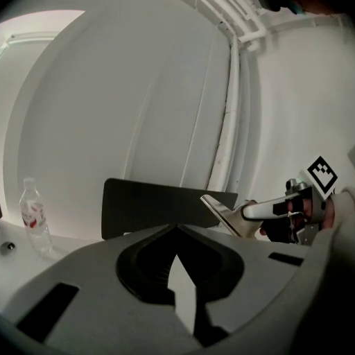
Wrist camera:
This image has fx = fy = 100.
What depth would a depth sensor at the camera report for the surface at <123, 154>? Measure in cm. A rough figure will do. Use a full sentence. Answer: The estimated depth of the surface at <123, 154> from the camera is 38 centimetres.
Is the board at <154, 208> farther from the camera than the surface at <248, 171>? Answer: No
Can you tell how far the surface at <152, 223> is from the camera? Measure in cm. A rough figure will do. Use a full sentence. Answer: The camera sees the surface at <152, 223> at a depth of 39 centimetres.
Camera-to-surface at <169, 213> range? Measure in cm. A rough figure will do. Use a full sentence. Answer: Seen from the camera, the surface at <169, 213> lies at a depth of 42 centimetres.
